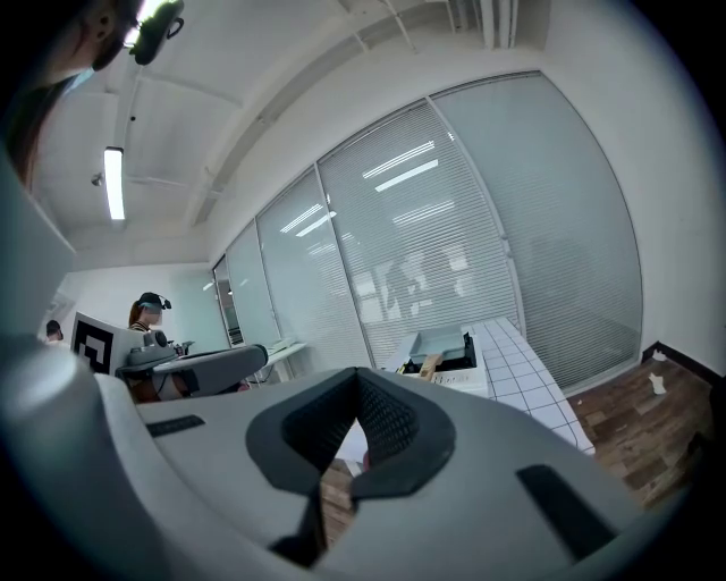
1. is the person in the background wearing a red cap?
no, the cap is dark, not red.
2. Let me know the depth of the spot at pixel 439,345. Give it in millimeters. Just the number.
516
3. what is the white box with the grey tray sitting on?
a white table with a grid pattern
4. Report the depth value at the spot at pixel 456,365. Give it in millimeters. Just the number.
391
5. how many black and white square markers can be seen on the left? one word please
one
